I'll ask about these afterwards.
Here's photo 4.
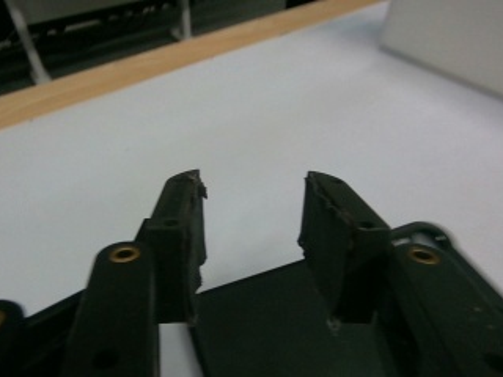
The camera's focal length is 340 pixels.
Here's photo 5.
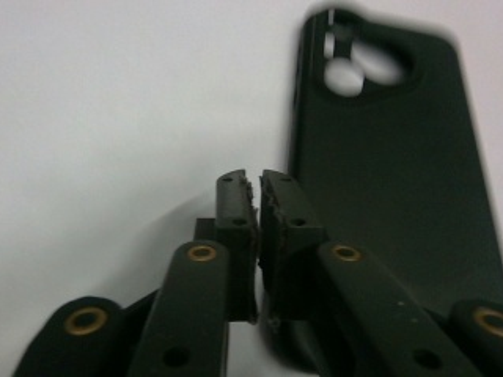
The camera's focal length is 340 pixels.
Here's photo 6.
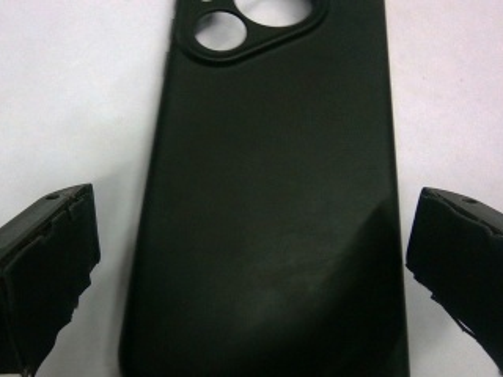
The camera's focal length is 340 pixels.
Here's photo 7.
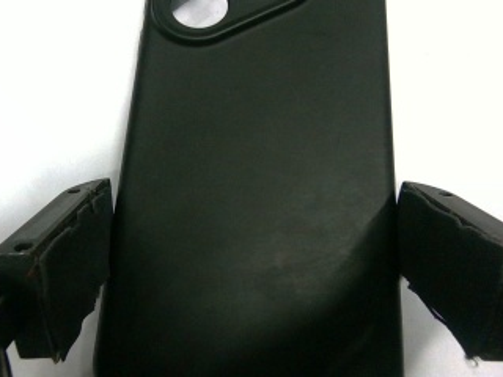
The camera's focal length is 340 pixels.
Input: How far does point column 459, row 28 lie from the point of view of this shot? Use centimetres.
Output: approximately 14 cm
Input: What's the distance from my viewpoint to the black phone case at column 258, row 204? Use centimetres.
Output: approximately 8 cm
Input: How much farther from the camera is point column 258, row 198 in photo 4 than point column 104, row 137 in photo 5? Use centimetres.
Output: 11 cm
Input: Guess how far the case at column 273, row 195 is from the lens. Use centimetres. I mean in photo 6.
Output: approximately 10 cm
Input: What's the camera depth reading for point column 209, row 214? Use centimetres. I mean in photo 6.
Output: approximately 9 cm
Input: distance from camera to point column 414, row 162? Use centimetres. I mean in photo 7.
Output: approximately 13 cm
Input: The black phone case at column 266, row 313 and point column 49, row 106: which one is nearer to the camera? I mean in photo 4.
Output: the black phone case at column 266, row 313
